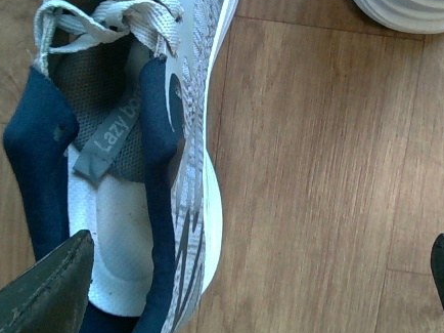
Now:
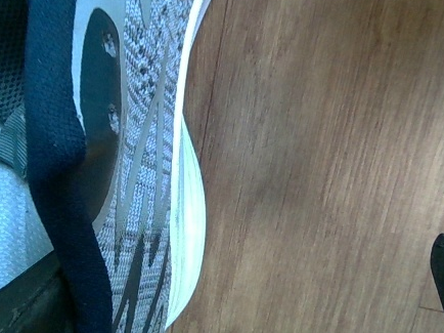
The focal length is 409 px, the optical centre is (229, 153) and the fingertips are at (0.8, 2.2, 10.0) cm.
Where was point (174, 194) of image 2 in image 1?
[204, 186]
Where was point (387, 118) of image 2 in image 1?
[348, 128]
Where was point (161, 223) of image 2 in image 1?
[198, 204]
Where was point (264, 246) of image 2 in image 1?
[266, 231]
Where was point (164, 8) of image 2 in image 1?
[198, 66]
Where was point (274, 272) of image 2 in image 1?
[276, 250]
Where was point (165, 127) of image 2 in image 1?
[199, 140]
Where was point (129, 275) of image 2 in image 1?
[182, 233]
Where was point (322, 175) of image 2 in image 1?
[306, 174]
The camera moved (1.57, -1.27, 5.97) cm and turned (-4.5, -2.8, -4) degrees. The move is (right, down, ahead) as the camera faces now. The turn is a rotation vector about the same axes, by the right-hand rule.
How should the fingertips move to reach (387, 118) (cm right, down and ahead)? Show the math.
Match in image 1: (348, 128)
Lens distortion: small
Corrected for the turn = (348, 128) rotated by (4.5, 2.8, 4) degrees = (374, 104)
Parallax in y = 104 - 118 = -14 px
Pixels from centre = 104 - 153 = -49 px
Depth = (focal length · move down - pixels from centre · move ahead) / parallax = (409 · (-1.27) - (-49) · 5.97) / (-14) = (-519.43 - (-292.53)) / (-14) = -226.9 / (-14) = 16.2 cm
Right of the camera = (x - centre x) · depth / focal length = (387 - 229) · 16.2 / 409 = 6.3 cm
Down from the camera = (y - centre y) · depth / focal length = (118 - 153) · 16.2 / 409 = -1.4 cm
Offset = (right, down, depth) - fingertips = (6.3, -1.4, 16.2) - (0.8, 2.2, 10.0) = (5.5, -3.6, 6.2) cm
Would closing now pinch that exact spot? no
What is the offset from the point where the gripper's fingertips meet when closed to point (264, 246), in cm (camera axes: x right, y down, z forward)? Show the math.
Match in image 1: (266, 231)
Lens distortion: small
Corrected for the turn = (266, 231) rotated by (4.5, 2.8, 4) degrees = (281, 202)
Parallax in y = 202 - 246 = -44 px
Pixels from centre = 202 - 153 = 49 px
Depth = (focal length · move down - pixels from centre · move ahead) / parallax = (409 · (-1.27) - 49 · 5.97) / (-44) = (-519.43 - 292.53) / (-44) = -811.96 / (-44) = 18.5 cm
Right of the camera = (x - centre x) · depth / focal length = (264 - 229) · 18.5 / 409 = 1.6 cm
Down from the camera = (y - centre y) · depth / focal length = (246 - 153) · 18.5 / 409 = 4.2 cm
Offset = (right, down, depth) - fingertips = (1.6, 4.2, 18.5) - (0.8, 2.2, 10.0) = (0.8, 2.0, 8.5) cm
Would closing now pinch that exact spot? no
